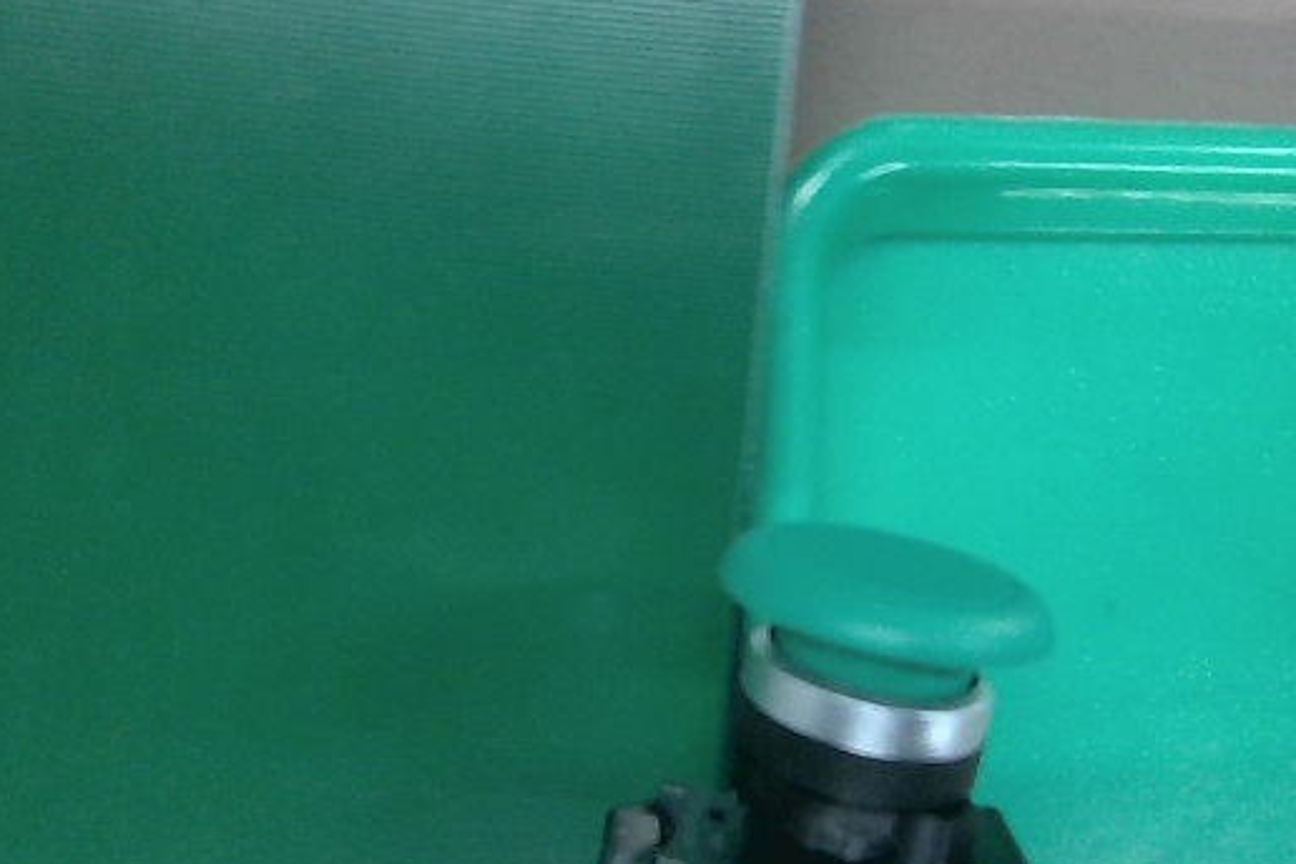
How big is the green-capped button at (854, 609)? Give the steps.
Actual size ≈ 4.4 cm
Opposite edges: (724, 580), (1042, 651)
Size in pixels = √((1042 − 724)² + (651 − 580)²) = 326 px
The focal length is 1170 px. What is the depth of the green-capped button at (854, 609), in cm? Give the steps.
Depth = focal length × actual size / size in pixels = 1170 × 4.4 / 326 = 15.8 cm
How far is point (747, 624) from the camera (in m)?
0.159
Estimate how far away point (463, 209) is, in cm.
16.0
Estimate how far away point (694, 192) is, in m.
0.166
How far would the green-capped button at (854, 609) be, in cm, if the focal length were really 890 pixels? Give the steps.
Depth = focal length × actual size / size in pixels = 890 × 4.4 / 326 = 12.0 cm
